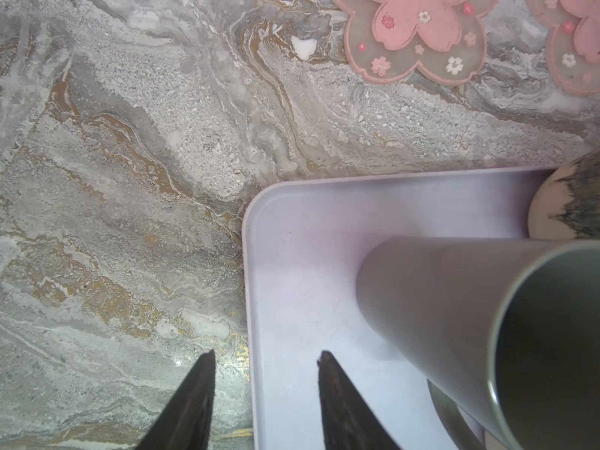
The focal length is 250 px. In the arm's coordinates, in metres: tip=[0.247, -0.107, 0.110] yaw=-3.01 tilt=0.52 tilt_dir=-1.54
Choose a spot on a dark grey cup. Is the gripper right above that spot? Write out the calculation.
Dark grey cup: at (456, 296)
Going straight down, the gripper lands at: (257, 299)
Offset right in the picture ≈ 0.080 m
Offset up in the picture ≈ 0.022 m
Picture right, in the arm's axes = (cos(yaw), sin(yaw)) = (cos(-3.01), sin(-3.01)) = (-0.991, -0.131)
Picture up, in the arm's axes = (-sin(yaw), cos(yaw)) = (0.131, -0.991)
Move = offset right × picture right + offset up × picture up = 0.080 × (-0.991, -0.131) + 0.022 × (0.131, -0.991) = (-0.076, -0.032) m
Goal = tip + move = (0.247, -0.107) + (-0.076, -0.032) = (0.171, -0.139) m
Length of the move = √((-0.076)² + (-0.032)²) = 0.082 m
Lined up (within 0.02 m)? 0.082 ≥ 0.02, so no
